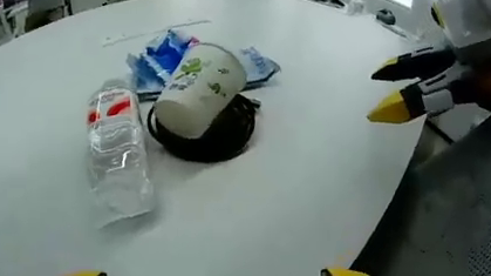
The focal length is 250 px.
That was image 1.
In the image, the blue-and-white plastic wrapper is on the left.
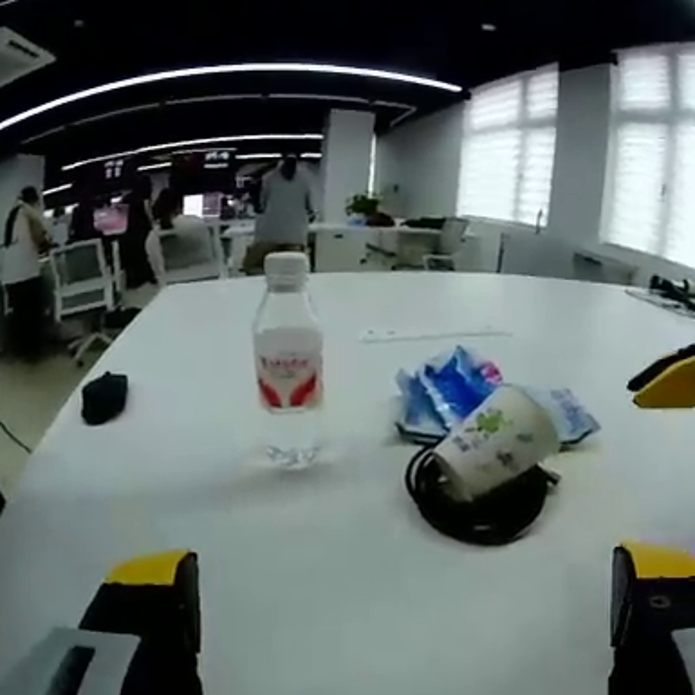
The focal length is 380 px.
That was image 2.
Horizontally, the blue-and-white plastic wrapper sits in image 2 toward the right.
